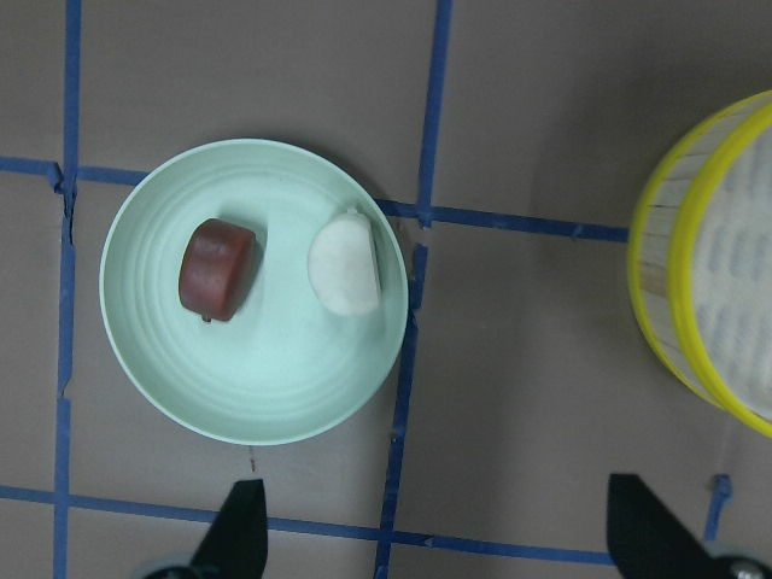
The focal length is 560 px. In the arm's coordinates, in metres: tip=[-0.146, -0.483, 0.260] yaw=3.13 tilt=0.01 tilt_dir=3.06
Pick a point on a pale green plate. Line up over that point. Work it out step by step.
Pale green plate: pixel (274, 374)
Where the gripper would land: (405, 334)
Gap right in the image ≈ -0.093 m
Gap up in the image ≈ -0.026 m
Image right, in the arm's axes = (cos(yaw), sin(yaw)) = (cos(3.13), sin(3.13)) = (-1.000, 0.012)
Image up, in the arm's axes = (-sin(yaw), cos(yaw)) = (-0.012, -1.000)
Move = gap right * image right + gap up * image up = -0.093 * (-1.000, 0.012) + (-0.026) * (-0.012, -1.000) = (0.093, 0.025) m
New position = tip + move = (-0.146, -0.483) + (0.093, 0.025) = (-0.053, -0.458) m
Distance to move = sqrt(0.093^2 + 0.025^2) = 0.096 m
Lined up already (within 0.02 m)? 0.096 >= 0.02, so no
